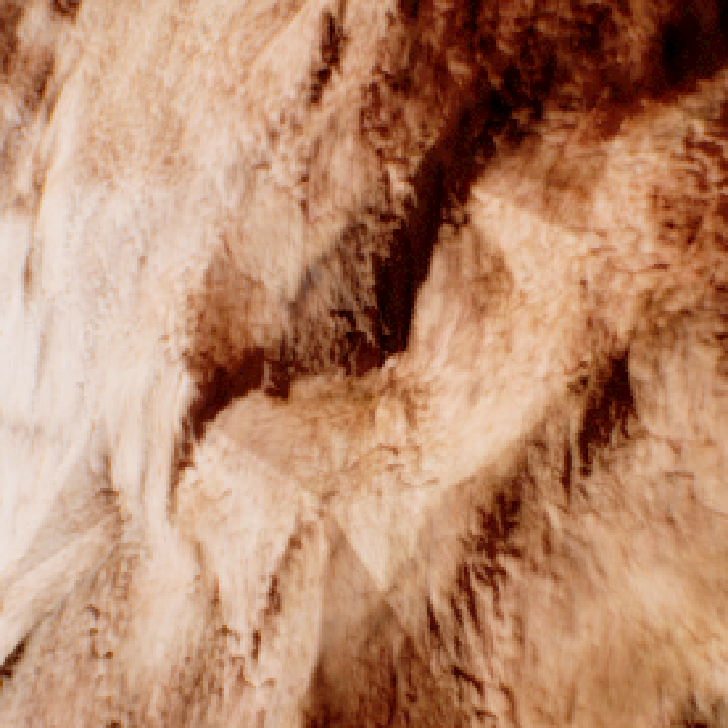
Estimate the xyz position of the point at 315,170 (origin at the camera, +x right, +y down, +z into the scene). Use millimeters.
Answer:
(-194, -802, 3714)

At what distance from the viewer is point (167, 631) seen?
351 centimetres

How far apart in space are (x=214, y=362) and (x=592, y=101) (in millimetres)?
1920

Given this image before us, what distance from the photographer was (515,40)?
3.32m

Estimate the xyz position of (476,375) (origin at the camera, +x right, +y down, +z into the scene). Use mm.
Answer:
(379, 50, 2800)

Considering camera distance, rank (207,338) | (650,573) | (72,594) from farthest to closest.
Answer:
1. (72,594)
2. (207,338)
3. (650,573)

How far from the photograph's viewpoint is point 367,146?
3.51 meters

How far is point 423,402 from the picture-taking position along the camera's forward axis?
3.00 metres

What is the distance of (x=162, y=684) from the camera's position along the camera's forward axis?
3.36 metres

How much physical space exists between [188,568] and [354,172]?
180 cm

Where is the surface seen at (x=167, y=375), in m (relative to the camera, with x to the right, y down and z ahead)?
(-0.92, 0.08, 4.11)

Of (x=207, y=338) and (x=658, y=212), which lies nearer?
(x=658, y=212)

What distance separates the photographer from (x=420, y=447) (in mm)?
2801

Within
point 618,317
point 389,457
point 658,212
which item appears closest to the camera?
point 618,317

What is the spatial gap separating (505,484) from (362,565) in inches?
28.5

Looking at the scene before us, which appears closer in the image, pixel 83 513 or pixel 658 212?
pixel 658 212

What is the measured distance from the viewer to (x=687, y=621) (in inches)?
77.6

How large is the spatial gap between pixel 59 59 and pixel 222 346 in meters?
4.91

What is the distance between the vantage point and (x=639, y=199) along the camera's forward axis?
2.69 meters

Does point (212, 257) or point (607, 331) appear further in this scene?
point (212, 257)

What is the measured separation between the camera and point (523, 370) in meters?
2.59

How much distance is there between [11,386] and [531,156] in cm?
466

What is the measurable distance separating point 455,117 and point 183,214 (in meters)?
1.69
